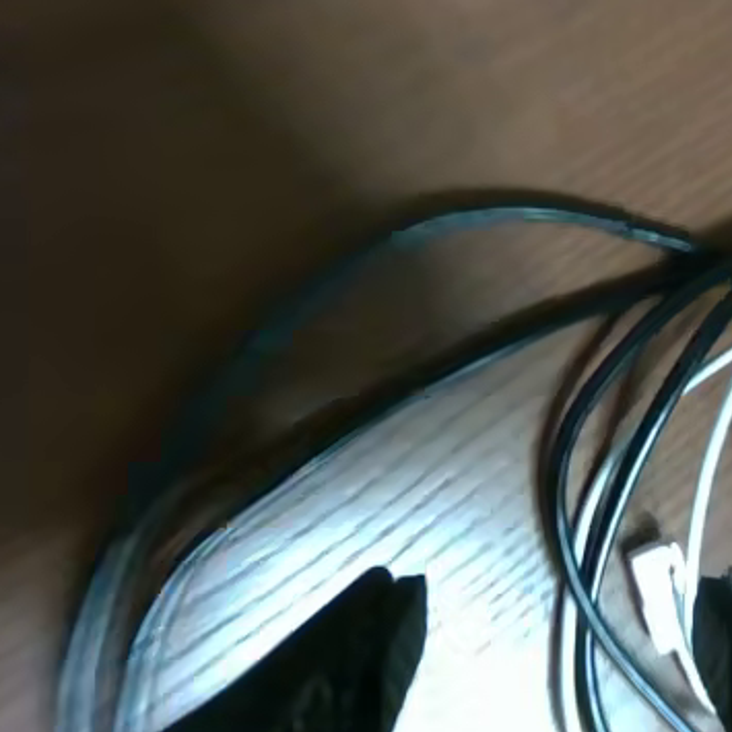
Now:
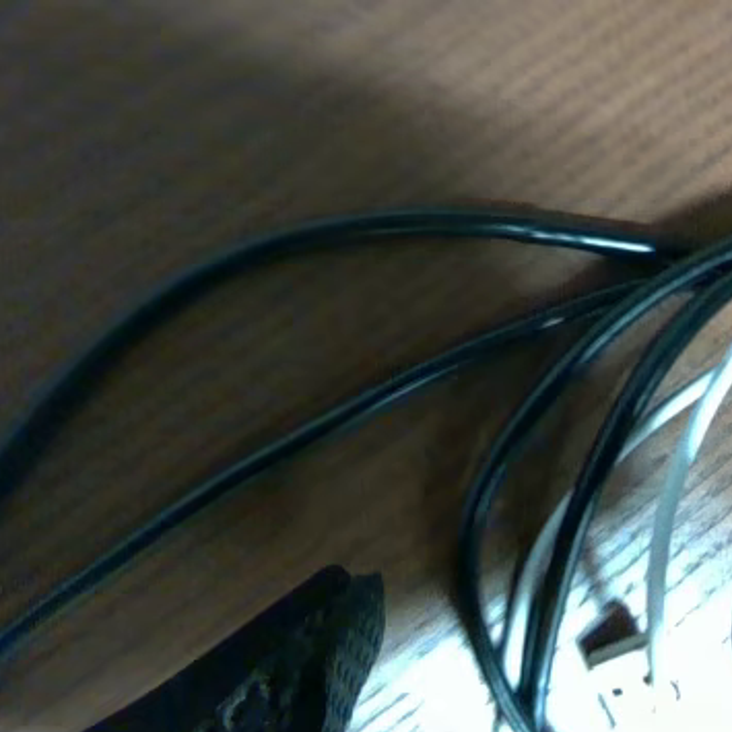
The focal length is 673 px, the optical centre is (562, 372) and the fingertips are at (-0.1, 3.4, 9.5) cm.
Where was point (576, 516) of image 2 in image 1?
[635, 453]
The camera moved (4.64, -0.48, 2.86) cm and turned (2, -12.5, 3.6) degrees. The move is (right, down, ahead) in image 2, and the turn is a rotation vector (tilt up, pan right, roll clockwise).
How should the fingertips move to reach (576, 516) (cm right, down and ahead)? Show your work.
Match in image 1: (635, 453)
Lens distortion: small
Without the rotation = (635, 453) rotated by (-2, 12.5, -3.6) degrees = (796, 472)
Shift in x = 796 - 576 = 220 px
Pixels from centre = 796 - 562 = 234 px
Depth = (focal length * move right - pixels from centre * move ahead) / shift = (673 * 4.64 - 234 * 2.86) / 220 = (3122.72 - 669.24) / 220 = 2453.48 / 220 = 11.2 cm
Right of the camera = (x - centre x) * depth / focal length = (576 - 562) * 11.2 / 673 = 0.2 cm
Down from the camera = (y - centre y) * depth / focal length = (516 - 372) * 11.2 / 673 = 2.4 cm
From the fingertips = (right, down, depth) - fingertips = (0.2, 2.4, 11.2) - (-0.1, 3.4, 9.5) = (0.3, -1.0, 1.7) cm
Is that point where the fingertips would close? no
